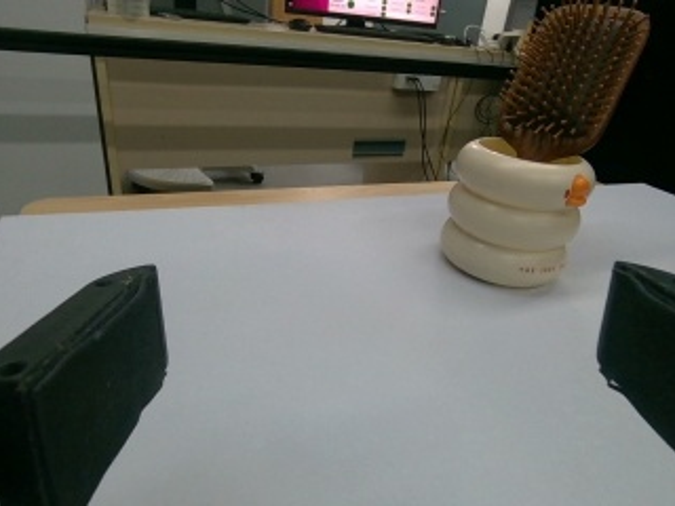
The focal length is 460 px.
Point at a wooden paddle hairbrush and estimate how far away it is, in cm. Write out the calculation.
Position in the image: (585, 39)
Edge pixels: (520, 52), (619, 98)
Size in pixels = √((619 - 520)² + (98 - 52)²) = 109 px
Actual size ≈ 8.2 cm
Depth = focal length × actual size / size in pixels = 460 × 8.2 / 109 = 34.6 cm
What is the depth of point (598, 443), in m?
0.222
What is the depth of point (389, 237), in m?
0.418
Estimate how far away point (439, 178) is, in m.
1.806
